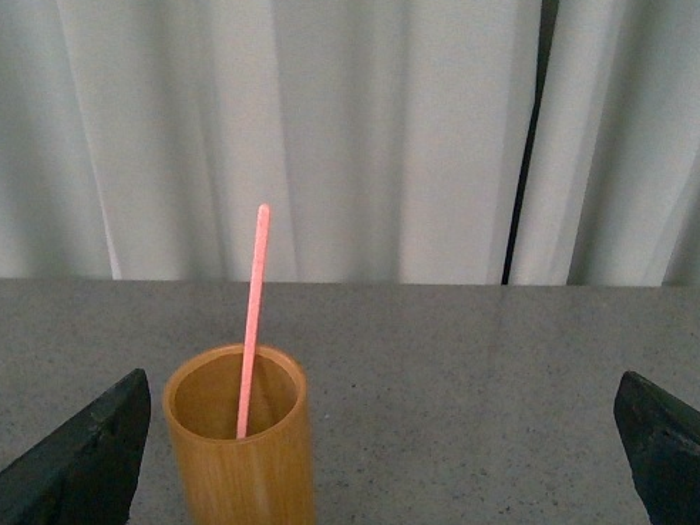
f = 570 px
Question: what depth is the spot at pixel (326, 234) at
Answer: 636 millimeters.

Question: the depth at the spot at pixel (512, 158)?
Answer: 592 millimeters.

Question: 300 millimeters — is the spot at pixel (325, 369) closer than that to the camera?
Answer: No.

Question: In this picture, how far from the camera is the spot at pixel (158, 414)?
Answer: 474 millimeters.

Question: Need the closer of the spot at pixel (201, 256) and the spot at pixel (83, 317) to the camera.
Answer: The spot at pixel (83, 317).

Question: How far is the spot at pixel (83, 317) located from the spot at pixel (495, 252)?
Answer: 458 millimeters.

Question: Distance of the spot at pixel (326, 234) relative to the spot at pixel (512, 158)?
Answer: 213 millimeters.

